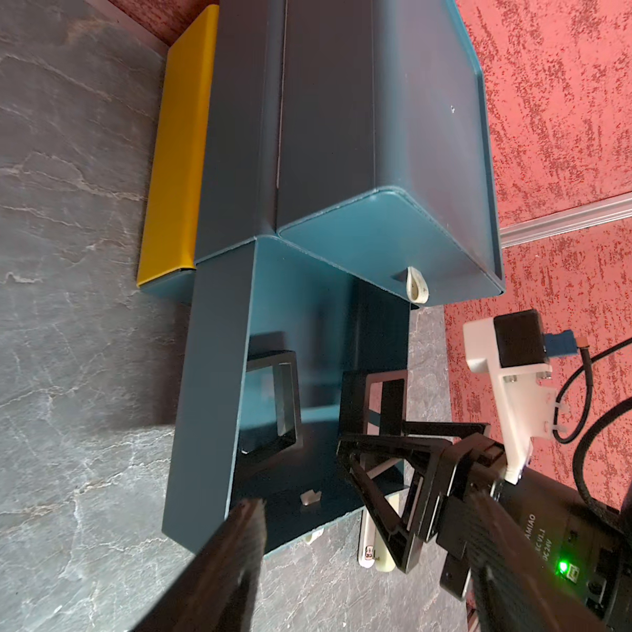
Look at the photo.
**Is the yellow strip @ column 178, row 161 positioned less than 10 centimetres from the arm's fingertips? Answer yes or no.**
No

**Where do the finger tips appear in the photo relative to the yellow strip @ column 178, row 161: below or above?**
Below

